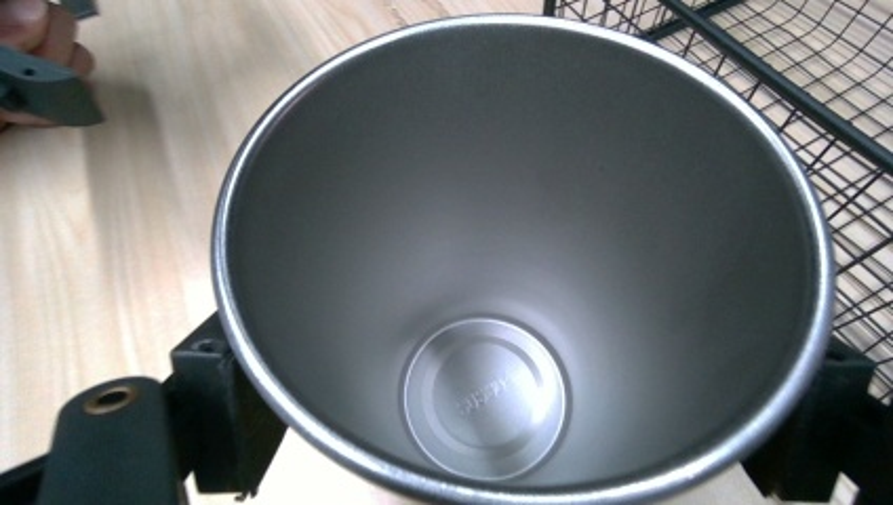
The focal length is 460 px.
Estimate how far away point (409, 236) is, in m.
0.102
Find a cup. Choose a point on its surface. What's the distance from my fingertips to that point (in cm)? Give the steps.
Where the fingertips would meet: at (482, 279), depth ≈ 11.2 cm
Cup: at (517, 261), depth ≈ 12.2 cm
Forward = object depth − fingertip depth = 12.2 − 11.2 = 1.0 cm
Right of the fingertips ≈ 1.0 cm
Down from the fingertips ≈ -0.4 cm
Total distance = √(forward² + right² + down²) = √(1.0² + 1.0² + (-0.4)²) = 1.5 cm
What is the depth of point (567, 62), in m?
0.075
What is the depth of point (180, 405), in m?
0.063
